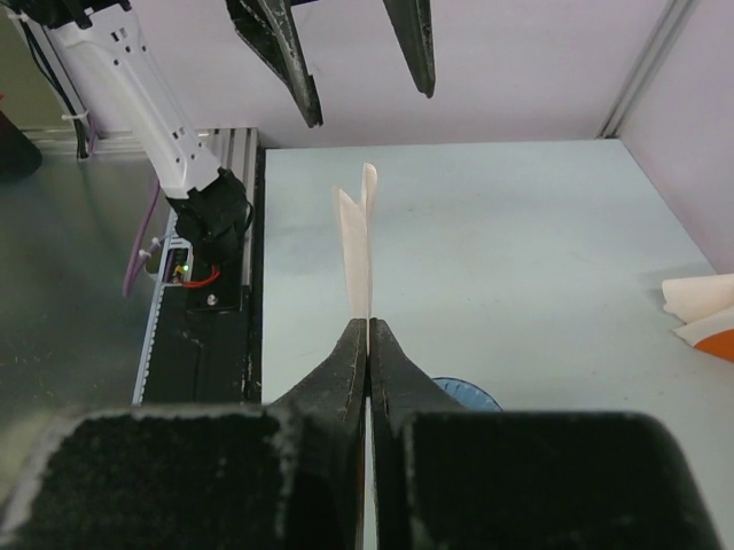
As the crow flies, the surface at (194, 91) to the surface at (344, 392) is 84 cm.
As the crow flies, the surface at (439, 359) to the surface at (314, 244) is 26 cm.
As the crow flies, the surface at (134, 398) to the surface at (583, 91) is 93 cm.
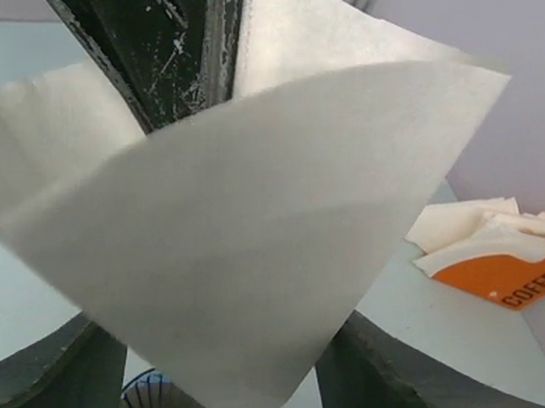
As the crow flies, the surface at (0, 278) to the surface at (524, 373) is 62 cm.
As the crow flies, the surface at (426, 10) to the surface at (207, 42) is 83 cm.
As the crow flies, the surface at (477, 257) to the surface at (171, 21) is 62 cm.
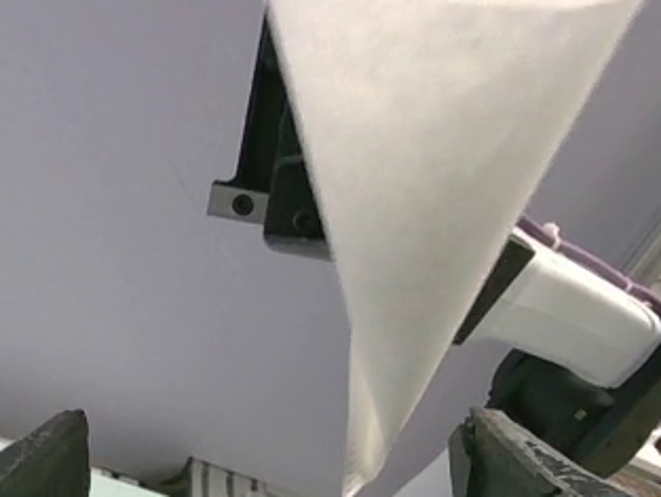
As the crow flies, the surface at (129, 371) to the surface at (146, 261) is 13 cm.
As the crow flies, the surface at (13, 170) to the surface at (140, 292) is 16 cm.
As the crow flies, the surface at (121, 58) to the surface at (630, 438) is 50 cm.
